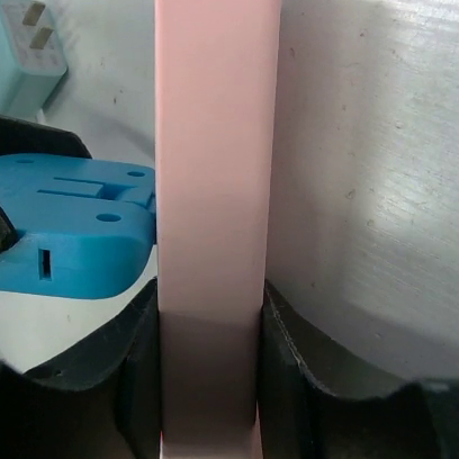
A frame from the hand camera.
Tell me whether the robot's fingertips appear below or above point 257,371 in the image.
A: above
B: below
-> A
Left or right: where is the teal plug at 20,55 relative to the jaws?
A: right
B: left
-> B
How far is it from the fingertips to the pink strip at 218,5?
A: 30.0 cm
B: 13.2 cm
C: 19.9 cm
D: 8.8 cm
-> D
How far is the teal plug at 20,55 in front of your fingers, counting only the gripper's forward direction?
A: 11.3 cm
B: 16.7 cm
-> A
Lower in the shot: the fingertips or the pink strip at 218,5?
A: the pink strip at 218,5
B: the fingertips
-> B
